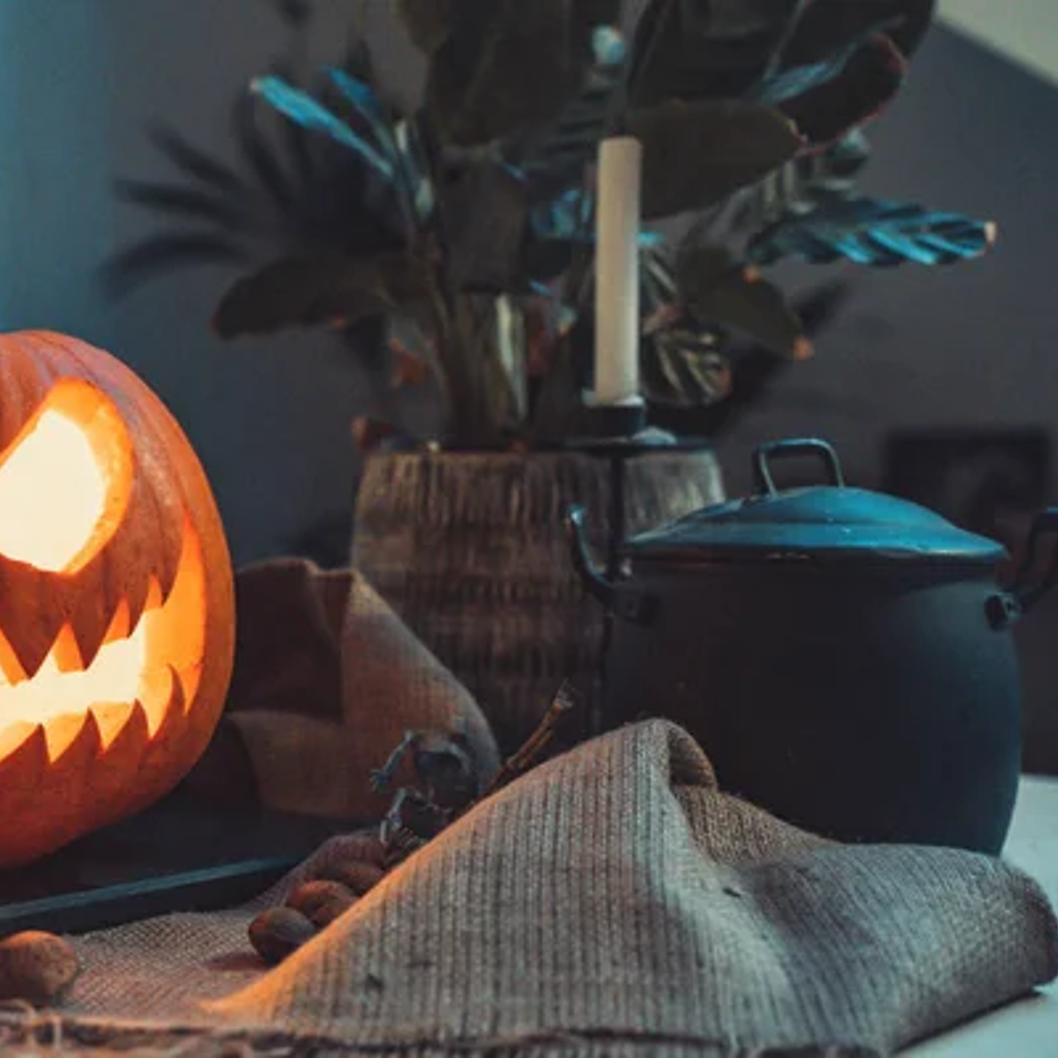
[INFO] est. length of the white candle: 0.17 m
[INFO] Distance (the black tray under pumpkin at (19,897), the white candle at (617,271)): 0.60 m
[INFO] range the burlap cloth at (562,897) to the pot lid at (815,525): 0.29 m
